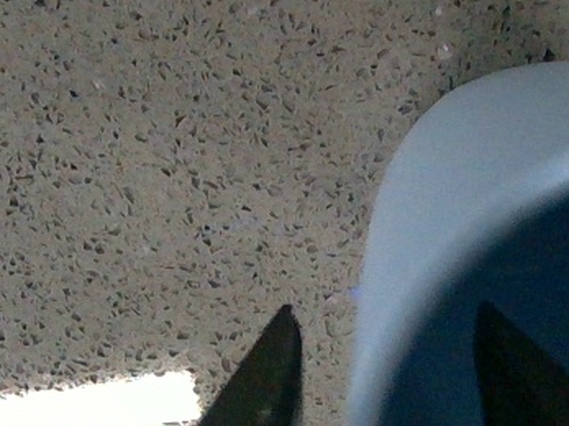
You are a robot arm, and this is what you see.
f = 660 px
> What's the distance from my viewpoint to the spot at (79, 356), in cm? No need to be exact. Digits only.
18
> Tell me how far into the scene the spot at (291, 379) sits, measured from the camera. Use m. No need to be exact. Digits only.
0.08
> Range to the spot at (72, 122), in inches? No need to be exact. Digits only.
6
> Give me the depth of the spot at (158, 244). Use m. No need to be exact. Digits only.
0.17
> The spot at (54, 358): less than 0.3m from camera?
Yes.
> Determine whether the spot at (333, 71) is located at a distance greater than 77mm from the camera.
Yes.
